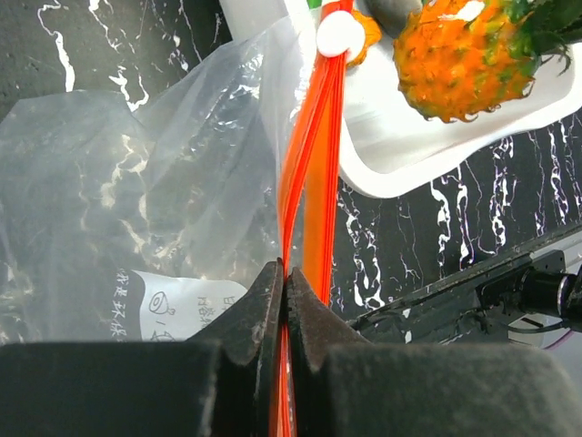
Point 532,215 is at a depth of 58.3 centimetres.
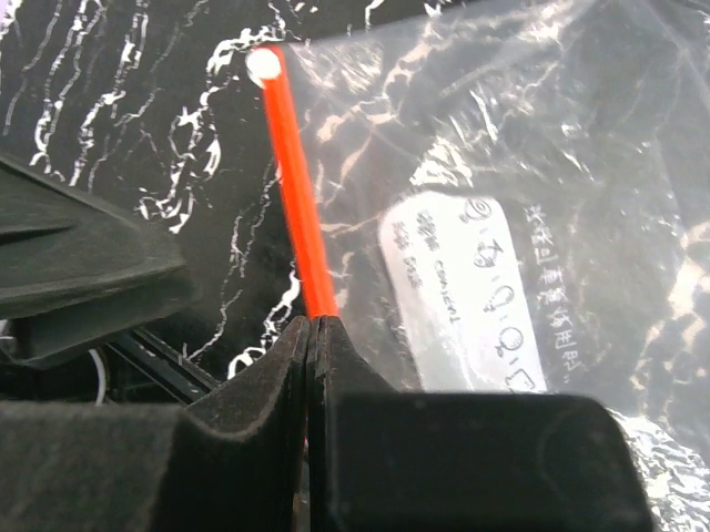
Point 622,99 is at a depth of 25.8 centimetres.
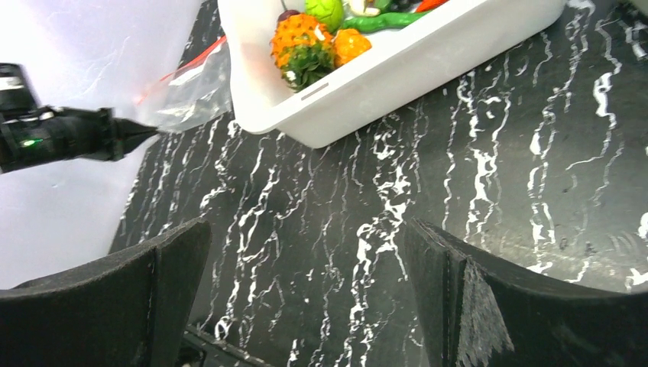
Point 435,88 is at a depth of 45.3 centimetres.
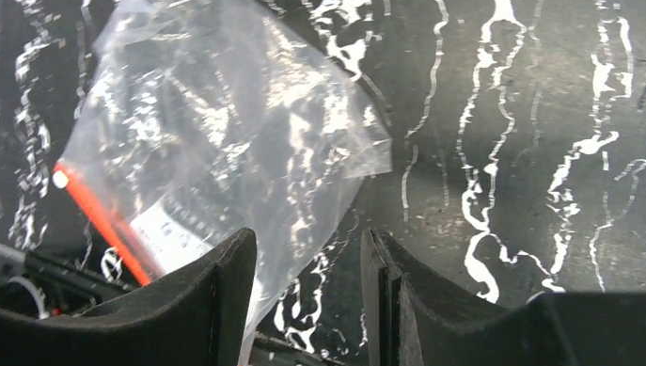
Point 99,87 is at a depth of 38.6 centimetres.
